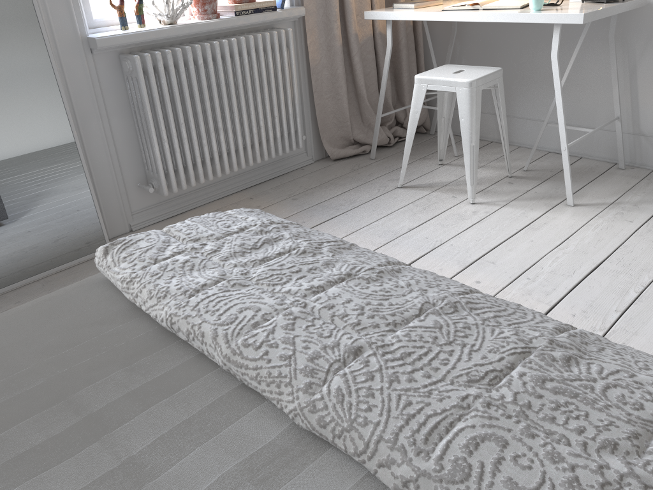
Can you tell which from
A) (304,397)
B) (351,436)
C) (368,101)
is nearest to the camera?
(351,436)

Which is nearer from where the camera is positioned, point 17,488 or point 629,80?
point 17,488

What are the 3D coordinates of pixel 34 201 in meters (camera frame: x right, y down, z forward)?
(-1.10, -0.16, 2.12)

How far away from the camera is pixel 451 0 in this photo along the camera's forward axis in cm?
303

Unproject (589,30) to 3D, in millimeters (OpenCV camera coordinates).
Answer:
(1269, -1025, 2727)

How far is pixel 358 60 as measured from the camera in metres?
2.99

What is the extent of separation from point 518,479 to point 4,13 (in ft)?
7.07

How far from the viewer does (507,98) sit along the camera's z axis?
10.4ft

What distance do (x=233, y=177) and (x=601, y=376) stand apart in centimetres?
244

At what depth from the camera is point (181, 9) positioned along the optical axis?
236cm

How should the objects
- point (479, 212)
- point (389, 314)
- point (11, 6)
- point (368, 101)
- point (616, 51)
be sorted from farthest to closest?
1. point (368, 101)
2. point (616, 51)
3. point (479, 212)
4. point (11, 6)
5. point (389, 314)

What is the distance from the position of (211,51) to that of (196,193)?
0.67 meters

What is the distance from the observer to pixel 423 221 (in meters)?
2.40

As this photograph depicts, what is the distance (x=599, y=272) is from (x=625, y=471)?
1605 millimetres

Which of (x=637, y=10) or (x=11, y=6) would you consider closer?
(x=11, y=6)

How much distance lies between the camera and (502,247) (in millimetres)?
2149

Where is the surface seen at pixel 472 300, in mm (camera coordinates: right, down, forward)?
(200, 79, 777)

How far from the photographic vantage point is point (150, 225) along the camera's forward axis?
257 cm

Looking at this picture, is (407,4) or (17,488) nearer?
(17,488)

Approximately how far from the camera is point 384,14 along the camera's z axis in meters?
2.72

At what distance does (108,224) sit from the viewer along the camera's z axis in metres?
2.45

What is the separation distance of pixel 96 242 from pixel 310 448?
1.96m

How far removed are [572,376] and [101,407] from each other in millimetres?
552
